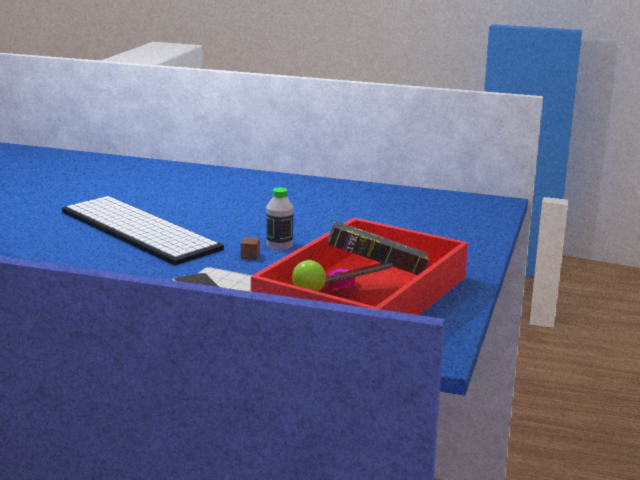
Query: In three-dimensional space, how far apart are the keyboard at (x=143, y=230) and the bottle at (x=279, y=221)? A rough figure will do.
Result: roughly 1 foot
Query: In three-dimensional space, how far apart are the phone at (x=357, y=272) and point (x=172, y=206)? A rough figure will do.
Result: roughly 2 feet
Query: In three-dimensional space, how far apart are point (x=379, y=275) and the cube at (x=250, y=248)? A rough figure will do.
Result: roughly 1 foot
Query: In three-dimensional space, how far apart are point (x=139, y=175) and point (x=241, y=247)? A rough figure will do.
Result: roughly 2 feet
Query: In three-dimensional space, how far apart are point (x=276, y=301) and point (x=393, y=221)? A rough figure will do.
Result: roughly 4 feet
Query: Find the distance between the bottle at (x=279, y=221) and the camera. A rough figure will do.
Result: roughly 7 feet
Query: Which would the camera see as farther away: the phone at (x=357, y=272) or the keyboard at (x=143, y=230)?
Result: the keyboard
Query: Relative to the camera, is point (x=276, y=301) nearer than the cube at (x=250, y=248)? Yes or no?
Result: yes
